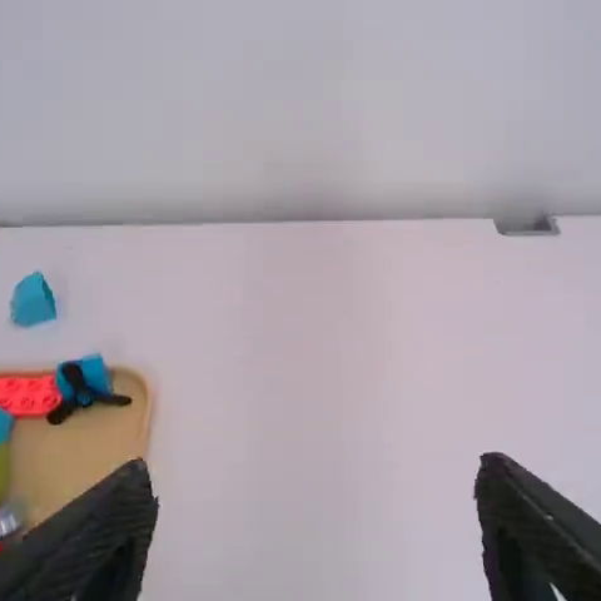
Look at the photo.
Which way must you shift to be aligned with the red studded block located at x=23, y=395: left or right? My answer: left.
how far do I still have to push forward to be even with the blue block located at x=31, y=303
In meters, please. Approx. 0.298 m.
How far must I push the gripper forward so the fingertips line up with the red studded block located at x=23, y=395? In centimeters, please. 22.0 cm more.
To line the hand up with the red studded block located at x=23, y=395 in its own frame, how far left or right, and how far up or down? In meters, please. Shift 0.214 m to the left and 0.143 m down.
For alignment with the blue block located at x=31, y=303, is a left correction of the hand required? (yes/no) Yes.
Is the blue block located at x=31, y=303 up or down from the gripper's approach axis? In the tool frame, the vertical direction toward the blue block located at x=31, y=303 is down.
